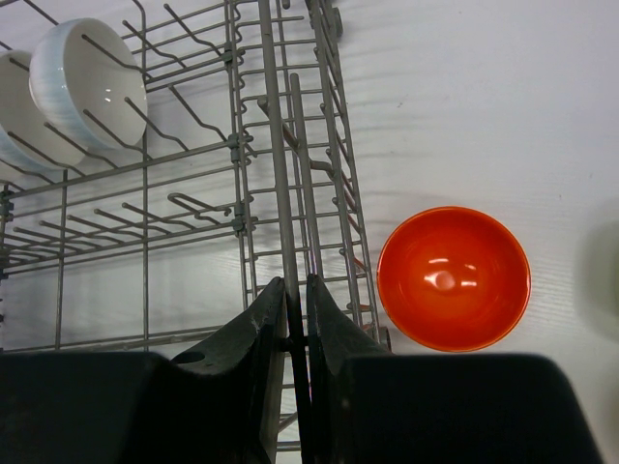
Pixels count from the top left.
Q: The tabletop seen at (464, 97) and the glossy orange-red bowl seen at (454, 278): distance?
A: Best guess: 17.6 centimetres.
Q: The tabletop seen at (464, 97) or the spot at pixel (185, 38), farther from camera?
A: The spot at pixel (185, 38) is more distant.
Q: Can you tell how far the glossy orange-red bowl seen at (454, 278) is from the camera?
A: 32.3 centimetres or so.
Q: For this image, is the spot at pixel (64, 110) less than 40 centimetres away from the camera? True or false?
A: True.
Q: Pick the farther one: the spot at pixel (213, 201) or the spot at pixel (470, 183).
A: That's the spot at pixel (213, 201).
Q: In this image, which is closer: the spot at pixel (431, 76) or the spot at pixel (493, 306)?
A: Pretty sure it's the spot at pixel (493, 306).
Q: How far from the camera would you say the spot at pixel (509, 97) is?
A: I'd say 35.4 centimetres.
